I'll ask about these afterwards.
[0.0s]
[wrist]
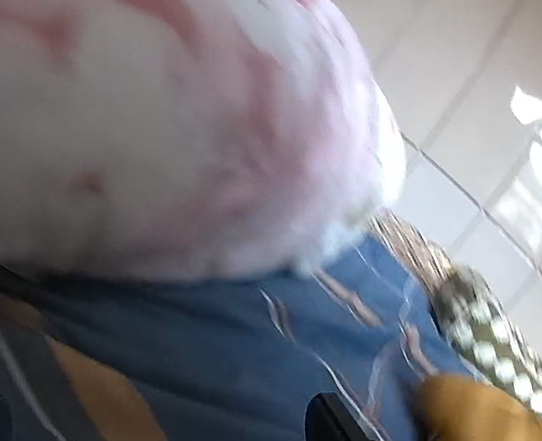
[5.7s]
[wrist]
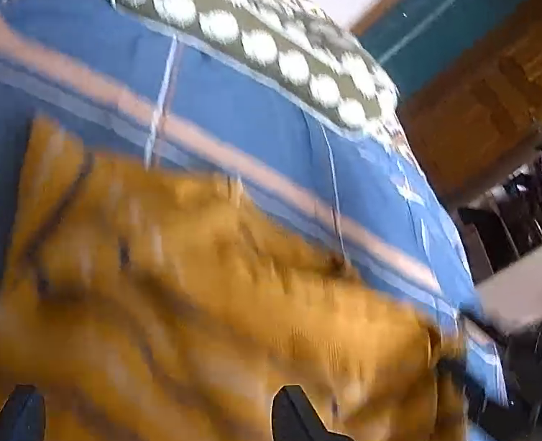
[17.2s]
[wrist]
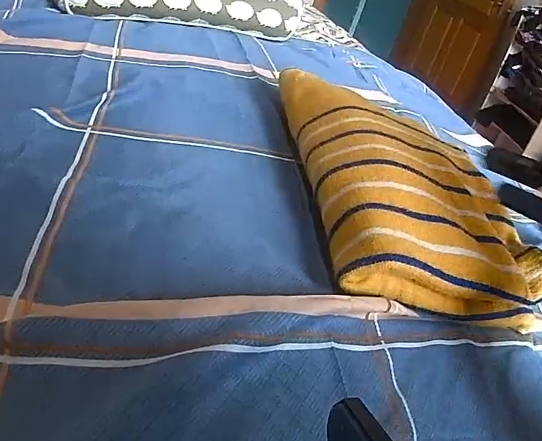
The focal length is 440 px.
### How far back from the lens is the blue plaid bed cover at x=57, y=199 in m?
0.25 meters.

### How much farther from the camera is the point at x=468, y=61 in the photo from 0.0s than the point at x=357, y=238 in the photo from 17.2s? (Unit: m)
1.76 meters.

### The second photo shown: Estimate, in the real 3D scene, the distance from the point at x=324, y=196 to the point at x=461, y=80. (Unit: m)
3.08 meters.

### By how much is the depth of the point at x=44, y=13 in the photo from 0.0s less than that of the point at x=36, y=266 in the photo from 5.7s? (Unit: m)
0.09 meters.

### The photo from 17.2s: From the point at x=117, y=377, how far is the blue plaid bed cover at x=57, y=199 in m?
0.14 meters.

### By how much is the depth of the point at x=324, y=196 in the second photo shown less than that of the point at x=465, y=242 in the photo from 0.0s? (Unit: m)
1.67 meters.

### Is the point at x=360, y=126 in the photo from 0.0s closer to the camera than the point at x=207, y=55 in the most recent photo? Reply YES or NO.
YES.

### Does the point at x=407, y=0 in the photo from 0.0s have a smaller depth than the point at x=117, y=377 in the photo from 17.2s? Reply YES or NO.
NO.

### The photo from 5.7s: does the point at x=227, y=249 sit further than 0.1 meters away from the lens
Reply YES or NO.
YES.

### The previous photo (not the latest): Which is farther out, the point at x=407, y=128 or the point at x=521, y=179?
The point at x=407, y=128.

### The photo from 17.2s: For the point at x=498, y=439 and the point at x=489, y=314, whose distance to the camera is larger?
The point at x=489, y=314.

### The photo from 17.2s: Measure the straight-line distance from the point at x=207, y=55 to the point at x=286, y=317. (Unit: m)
0.46 meters.

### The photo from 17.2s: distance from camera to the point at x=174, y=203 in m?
0.29 meters.

